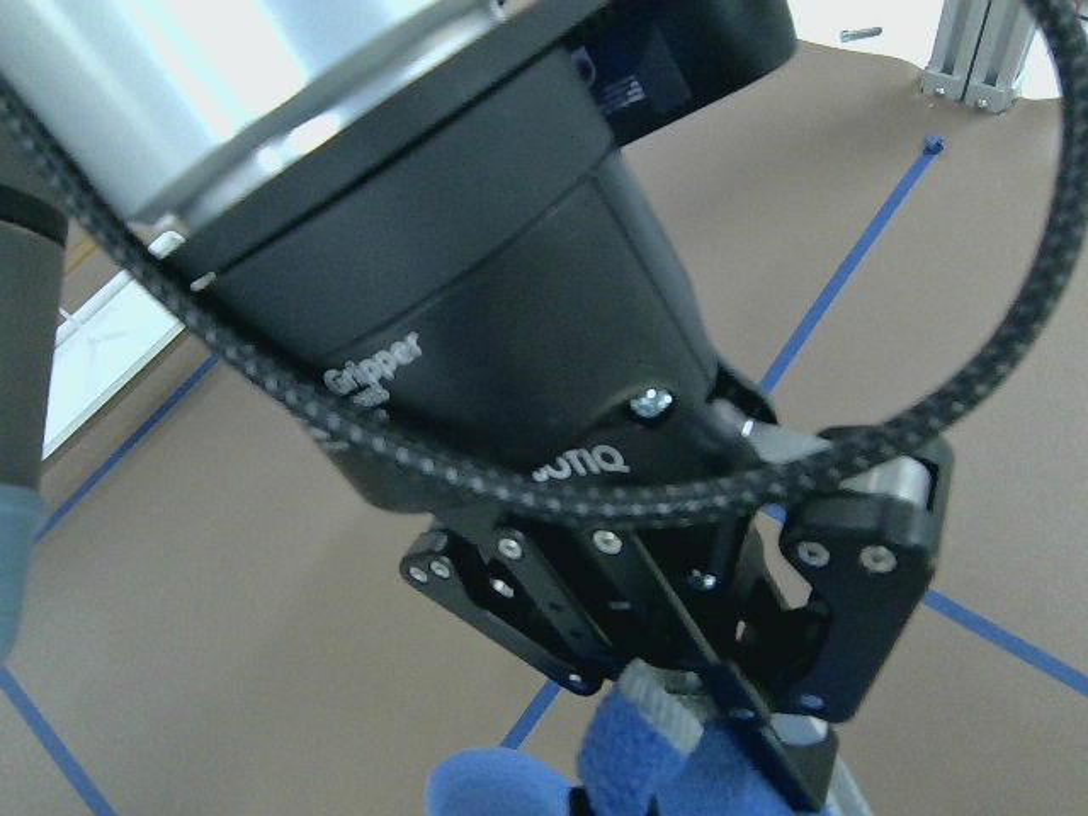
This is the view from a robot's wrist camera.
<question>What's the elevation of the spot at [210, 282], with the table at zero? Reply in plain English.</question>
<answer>Measured up from the table, the spot at [210, 282] is at 40.6 centimetres.</answer>
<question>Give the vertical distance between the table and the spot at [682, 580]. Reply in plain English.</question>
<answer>Relative to the table, the height of the spot at [682, 580] is 34.2 centimetres.</answer>
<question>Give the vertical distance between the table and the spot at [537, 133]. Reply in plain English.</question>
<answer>The spot at [537, 133] is 40.9 centimetres above the table.</answer>
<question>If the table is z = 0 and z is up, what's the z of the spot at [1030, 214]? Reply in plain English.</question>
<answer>Relative to the table, the height of the spot at [1030, 214] is 0.0 centimetres.</answer>
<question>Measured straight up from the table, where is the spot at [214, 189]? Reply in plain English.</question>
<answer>The spot at [214, 189] is 41.6 centimetres above the table.</answer>
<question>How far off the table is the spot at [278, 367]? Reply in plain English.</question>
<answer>The spot at [278, 367] is 39.6 centimetres above the table.</answer>
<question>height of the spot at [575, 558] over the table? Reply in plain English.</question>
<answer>The spot at [575, 558] is 34.4 centimetres above the table.</answer>
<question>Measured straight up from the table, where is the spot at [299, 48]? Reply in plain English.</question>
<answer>Measured up from the table, the spot at [299, 48] is at 42.8 centimetres.</answer>
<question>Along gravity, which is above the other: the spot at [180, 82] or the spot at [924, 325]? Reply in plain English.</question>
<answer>The one that's higher is the spot at [180, 82].</answer>
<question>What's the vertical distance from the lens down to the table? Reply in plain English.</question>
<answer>The lens's height over the table is 48.3 centimetres.</answer>
